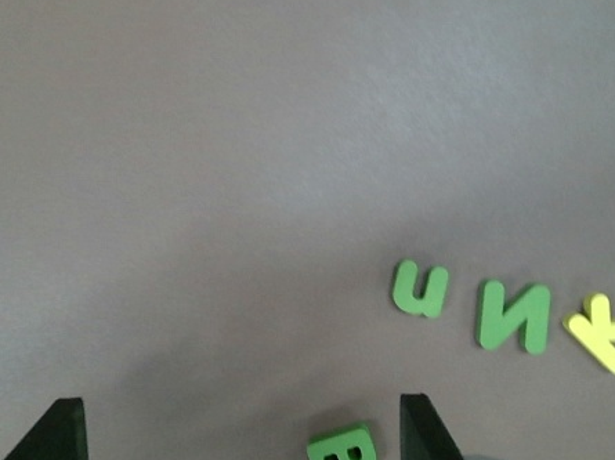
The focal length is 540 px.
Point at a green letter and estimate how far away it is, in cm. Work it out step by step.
Location: (527, 317)
Opposite edges: (480, 314), (547, 320)
Size in the image = √((547 - 480)² + (320 - 314)²) = 67 px
Actual size ≈ 2.7 cm
Depth = focal length × actual size / size in the image = 540 × 2.7 / 67 = 21.8 cm
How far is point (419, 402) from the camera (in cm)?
13.9
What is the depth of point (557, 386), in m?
0.218
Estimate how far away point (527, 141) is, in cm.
20.9
